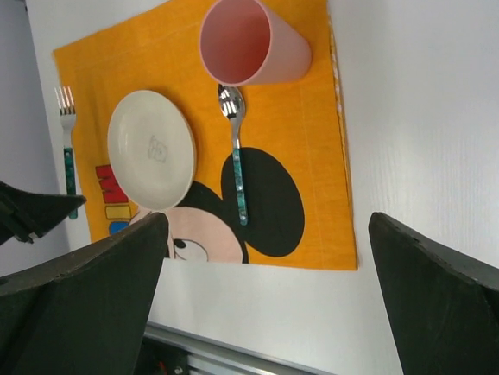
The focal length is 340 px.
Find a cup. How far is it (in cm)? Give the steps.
Position in the image: (248, 46)
Opposite edges: (200, 42), (298, 34)
Span in the image = √((298 − 200)² + (42 − 34)²) = 98 px
Real span ≈ 10.5 cm
Distance = focal length × real span / span in the image = 340 × 10.5 / 98 = 36.4 cm
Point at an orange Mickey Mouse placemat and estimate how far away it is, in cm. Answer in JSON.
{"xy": [294, 155], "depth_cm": 45.2}
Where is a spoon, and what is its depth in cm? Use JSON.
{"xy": [230, 100], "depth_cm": 46.7}
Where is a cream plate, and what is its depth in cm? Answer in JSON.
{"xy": [150, 141], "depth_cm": 57.4}
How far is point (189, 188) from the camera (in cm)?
55.2
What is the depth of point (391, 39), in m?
0.38
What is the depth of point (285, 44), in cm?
33.7
